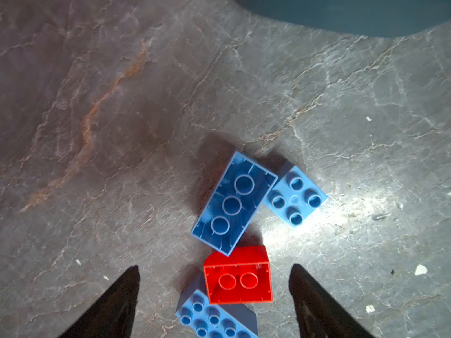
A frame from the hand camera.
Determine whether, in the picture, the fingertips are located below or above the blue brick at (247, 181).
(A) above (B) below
(B) below
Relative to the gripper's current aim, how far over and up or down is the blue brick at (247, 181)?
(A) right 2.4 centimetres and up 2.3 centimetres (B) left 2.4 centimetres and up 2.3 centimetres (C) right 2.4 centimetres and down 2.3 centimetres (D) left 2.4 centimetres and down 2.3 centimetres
(A) right 2.4 centimetres and up 2.3 centimetres
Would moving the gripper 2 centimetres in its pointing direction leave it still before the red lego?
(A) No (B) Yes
(B) Yes
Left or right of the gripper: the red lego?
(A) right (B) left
(A) right
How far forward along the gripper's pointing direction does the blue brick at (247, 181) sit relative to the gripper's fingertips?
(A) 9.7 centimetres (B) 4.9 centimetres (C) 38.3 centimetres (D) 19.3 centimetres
(B) 4.9 centimetres
